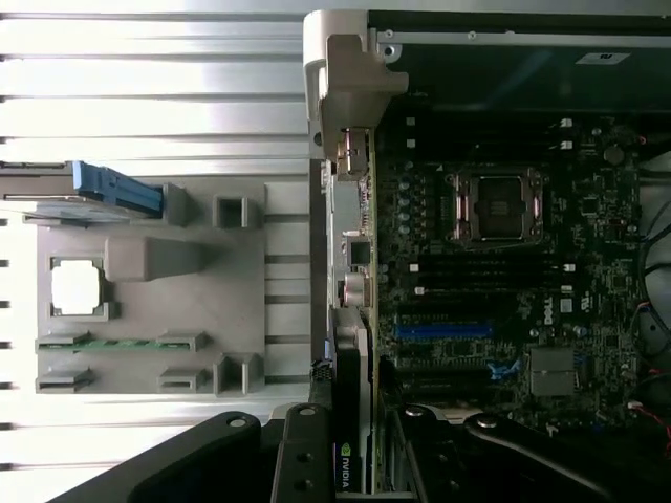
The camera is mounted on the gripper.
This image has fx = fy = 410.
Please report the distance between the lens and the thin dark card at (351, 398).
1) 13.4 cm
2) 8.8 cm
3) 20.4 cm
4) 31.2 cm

1

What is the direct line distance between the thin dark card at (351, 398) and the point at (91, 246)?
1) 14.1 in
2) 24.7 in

1

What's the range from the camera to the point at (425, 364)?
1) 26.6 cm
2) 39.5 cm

2

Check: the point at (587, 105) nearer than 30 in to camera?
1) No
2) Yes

2

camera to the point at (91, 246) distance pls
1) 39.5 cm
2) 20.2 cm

1

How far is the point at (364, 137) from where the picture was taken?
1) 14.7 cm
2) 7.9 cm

1

